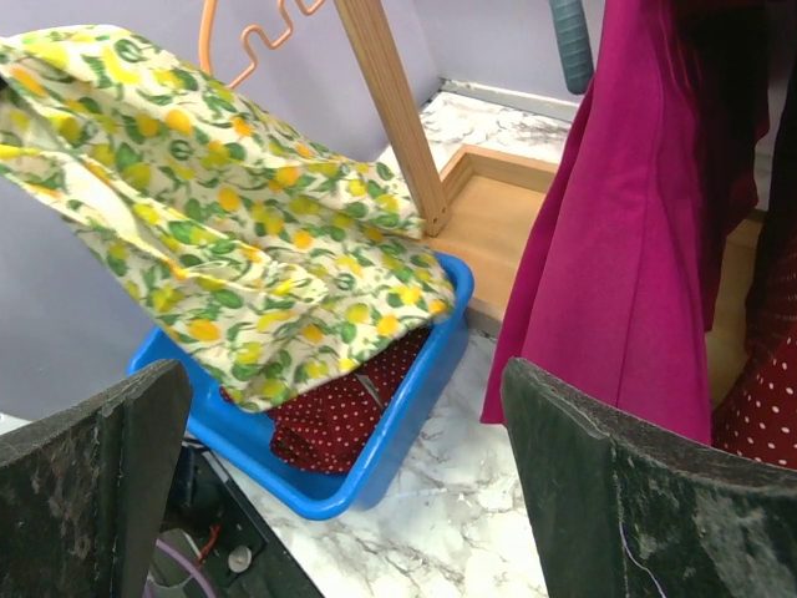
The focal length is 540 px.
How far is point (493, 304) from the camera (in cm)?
63.0
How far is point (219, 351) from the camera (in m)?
0.433
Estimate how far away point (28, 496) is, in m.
0.079
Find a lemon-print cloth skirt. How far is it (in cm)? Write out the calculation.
Position in the image: (209, 171)
Edges: (43, 31), (382, 349)
Size in pixels = sqrt((382 - 43)^2 + (349 - 31)^2) = 465 px
Physical size ≈ 36.2 cm
Distance from the camera = focal length * physical size / size in pixels = 540 * 36.2 / 465 = 42.0 cm
